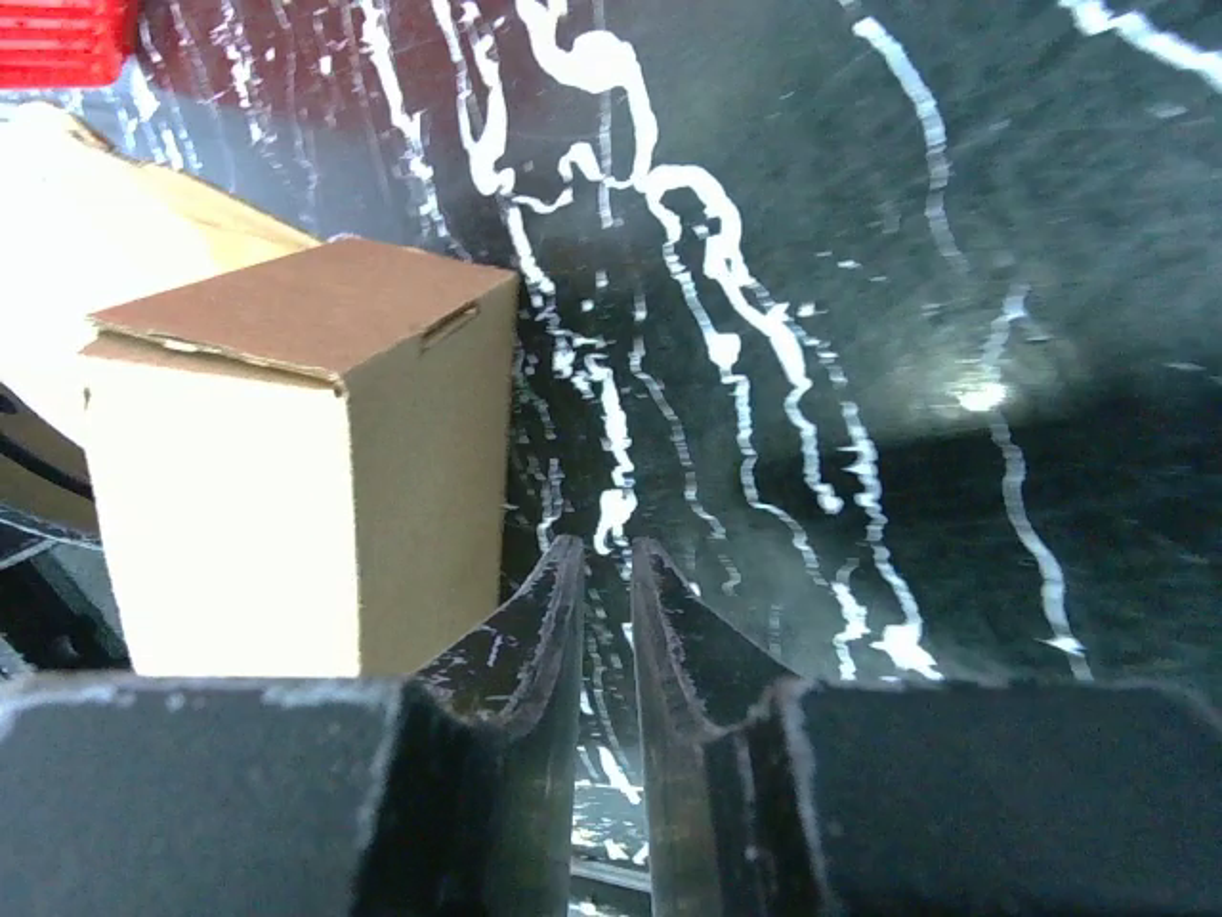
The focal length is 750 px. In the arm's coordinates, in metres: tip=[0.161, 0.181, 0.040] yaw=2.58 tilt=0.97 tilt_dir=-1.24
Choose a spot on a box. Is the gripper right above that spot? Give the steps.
Box: pixel (298, 411)
Spot straight below the gripper: (718, 520)
Offset right in the picture: about -0.023 m
Offset up in the picture: about 0.035 m
Picture right, in the arm's axes = (cos(yaw), sin(yaw)) = (cos(2.58), sin(2.58)) = (-0.846, 0.533)
Picture up, in the arm's axes = (-sin(yaw), cos(yaw)) = (-0.533, -0.846)
Move = offset right * picture right + offset up * picture up = -0.023 * (-0.846, 0.533) + 0.035 * (-0.533, -0.846) = (0.001, -0.042) m
New position = tip + move = (0.161, 0.181) + (0.001, -0.042) = (0.162, 0.139) m
Distance to move = sqrt(0.001^2 + (-0.042)^2) = 0.042 m
Lined up (within 0.02 m)? 0.042 >= 0.02, so no
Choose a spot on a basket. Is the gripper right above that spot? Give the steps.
Basket: pixel (58, 42)
Spot straight below the gripper: (718, 520)
Offset right in the picture: about -0.408 m
Offset up in the picture: about 0.151 m
Picture right, in the arm's axes = (cos(yaw), sin(yaw)) = (cos(2.58), sin(2.58)) = (-0.846, 0.533)
Picture up, in the arm's axes = (-sin(yaw), cos(yaw)) = (-0.533, -0.846)
Move = offset right * picture right + offset up * picture up = -0.408 * (-0.846, 0.533) + 0.151 * (-0.533, -0.846) = (0.265, -0.345) m
New position = tip + move = (0.161, 0.181) + (0.265, -0.345) = (0.426, -0.164) m
Distance to move = sqrt(0.265^2 + (-0.345)^2) = 0.435 m
Lined up (within 0.02 m)? 0.435 >= 0.02, so no
